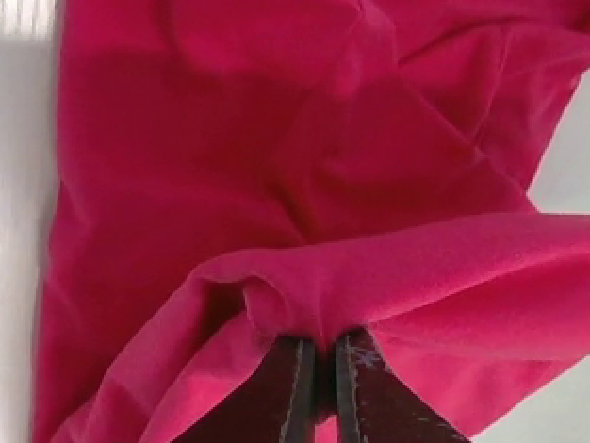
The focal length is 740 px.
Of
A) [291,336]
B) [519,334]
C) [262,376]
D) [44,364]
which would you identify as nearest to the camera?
[262,376]

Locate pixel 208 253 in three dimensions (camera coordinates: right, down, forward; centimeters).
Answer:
(-2.6, 1.0, 22.7)

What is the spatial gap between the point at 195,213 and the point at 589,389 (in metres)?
0.39

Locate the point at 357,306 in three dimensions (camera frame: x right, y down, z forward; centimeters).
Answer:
(1.2, 1.6, 13.6)

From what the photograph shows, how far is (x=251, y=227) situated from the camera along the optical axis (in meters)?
0.23

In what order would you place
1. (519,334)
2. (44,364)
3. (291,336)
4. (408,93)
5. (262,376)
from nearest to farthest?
(262,376) → (291,336) → (519,334) → (44,364) → (408,93)

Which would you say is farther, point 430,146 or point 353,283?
point 430,146

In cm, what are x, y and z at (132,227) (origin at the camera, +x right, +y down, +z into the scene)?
(-4.6, 0.2, 21.3)

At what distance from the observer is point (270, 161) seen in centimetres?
23.2

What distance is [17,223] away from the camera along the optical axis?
20.5 cm

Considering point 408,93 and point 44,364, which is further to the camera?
point 408,93

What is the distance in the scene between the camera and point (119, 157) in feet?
0.67

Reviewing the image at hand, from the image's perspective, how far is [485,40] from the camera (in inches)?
10.43

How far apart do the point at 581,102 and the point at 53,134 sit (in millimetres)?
245

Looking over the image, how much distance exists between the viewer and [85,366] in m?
0.23

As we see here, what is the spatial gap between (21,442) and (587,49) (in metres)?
0.26

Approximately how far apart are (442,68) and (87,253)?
13.7 cm

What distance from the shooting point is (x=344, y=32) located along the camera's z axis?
0.728 ft

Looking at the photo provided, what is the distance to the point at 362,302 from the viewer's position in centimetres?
13.7

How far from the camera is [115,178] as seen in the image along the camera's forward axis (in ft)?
0.68

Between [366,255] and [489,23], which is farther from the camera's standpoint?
[489,23]

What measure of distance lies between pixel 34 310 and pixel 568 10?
8.92 inches

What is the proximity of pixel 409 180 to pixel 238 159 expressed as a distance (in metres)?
0.07
